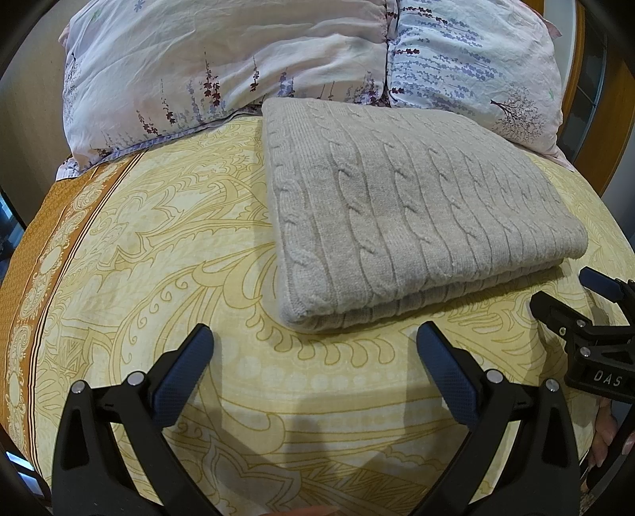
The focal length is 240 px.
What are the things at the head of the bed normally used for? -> They are pillows, normally used to support a person's head while resting or sleeping.
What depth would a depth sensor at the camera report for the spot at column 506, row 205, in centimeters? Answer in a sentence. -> The camera is 12cm from the spot at column 506, row 205.
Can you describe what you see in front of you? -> A folded beige cable-knit item lies on a yellow patterned bedspread in front of two floral pillows, with black gripper jaws in the foreground and part of another gripper at the right.
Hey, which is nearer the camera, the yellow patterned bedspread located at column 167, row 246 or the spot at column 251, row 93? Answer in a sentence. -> It looks like the yellow patterned bedspread located at column 167, row 246 is nearer.
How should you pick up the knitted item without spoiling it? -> Grip it gently through its folded layers and lift slowly, so that it stays folded and the knit doesn't snag or stretch.
